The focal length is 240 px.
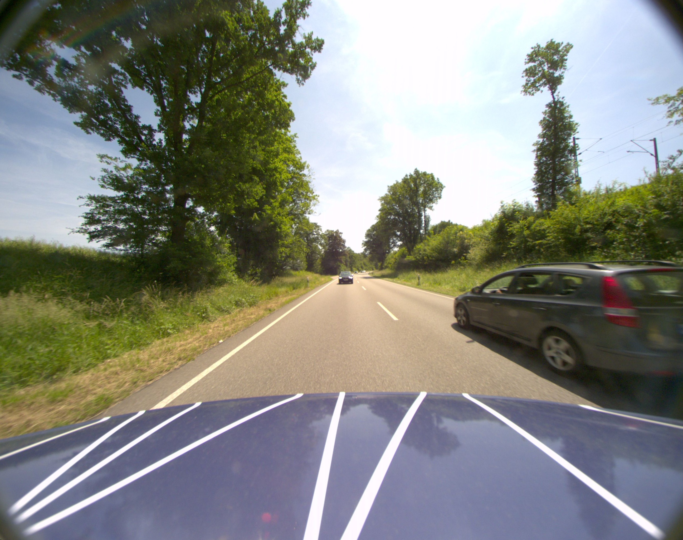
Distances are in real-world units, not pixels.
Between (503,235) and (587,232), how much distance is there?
5.36m

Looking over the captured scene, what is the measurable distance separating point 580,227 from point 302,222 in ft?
99.1

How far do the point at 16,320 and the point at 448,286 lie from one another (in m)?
21.1

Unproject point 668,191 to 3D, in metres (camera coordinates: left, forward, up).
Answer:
(-12.70, 9.35, 3.18)

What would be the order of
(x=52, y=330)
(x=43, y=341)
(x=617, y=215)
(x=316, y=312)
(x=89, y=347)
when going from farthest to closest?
(x=617, y=215)
(x=316, y=312)
(x=43, y=341)
(x=52, y=330)
(x=89, y=347)

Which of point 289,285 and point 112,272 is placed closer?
point 112,272

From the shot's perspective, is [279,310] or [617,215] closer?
[279,310]

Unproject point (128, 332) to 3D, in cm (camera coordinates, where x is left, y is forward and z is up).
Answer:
(568, 636, -157)

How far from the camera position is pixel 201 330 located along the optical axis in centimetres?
736

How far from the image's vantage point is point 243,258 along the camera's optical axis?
737 inches

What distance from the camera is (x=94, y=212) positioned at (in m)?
12.4

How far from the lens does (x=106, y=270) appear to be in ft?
37.6

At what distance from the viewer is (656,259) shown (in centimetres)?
960

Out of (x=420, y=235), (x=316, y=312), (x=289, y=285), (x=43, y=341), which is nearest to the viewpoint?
(x=43, y=341)

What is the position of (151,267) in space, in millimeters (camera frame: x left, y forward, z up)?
(9865, 12335, 277)

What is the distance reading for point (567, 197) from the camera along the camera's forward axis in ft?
69.5

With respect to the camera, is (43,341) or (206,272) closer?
(43,341)

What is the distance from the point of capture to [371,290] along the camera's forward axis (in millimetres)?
18775

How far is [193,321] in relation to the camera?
24.6 ft

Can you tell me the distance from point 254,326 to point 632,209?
676 inches

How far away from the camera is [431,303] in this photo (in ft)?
37.4

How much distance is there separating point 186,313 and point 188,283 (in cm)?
488

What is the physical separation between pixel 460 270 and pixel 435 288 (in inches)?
299
